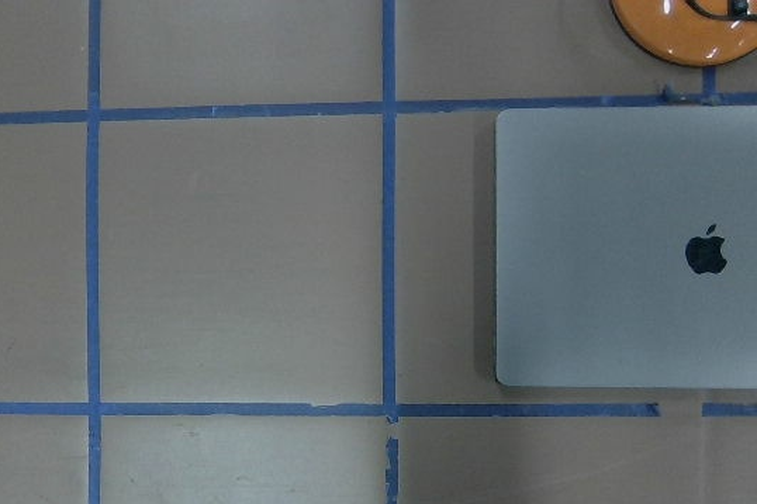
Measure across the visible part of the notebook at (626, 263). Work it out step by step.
Physical span ≈ 20.3 cm
Edge pixels: (626, 109), (626, 386)
Span in pixels = 386 − 109 = 277 px
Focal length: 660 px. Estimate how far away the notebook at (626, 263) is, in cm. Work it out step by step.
Distance from the camera = focal length × physical span / span in pixels = 660 × 20.3 / 277 = 48.4 cm
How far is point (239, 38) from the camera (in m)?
0.495
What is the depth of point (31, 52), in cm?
50.5
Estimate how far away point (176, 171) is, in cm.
50.5
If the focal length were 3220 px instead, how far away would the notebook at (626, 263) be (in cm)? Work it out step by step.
Distance from the camera = focal length × physical span / span in pixels = 3220 × 20.3 / 277 = 236.0 cm
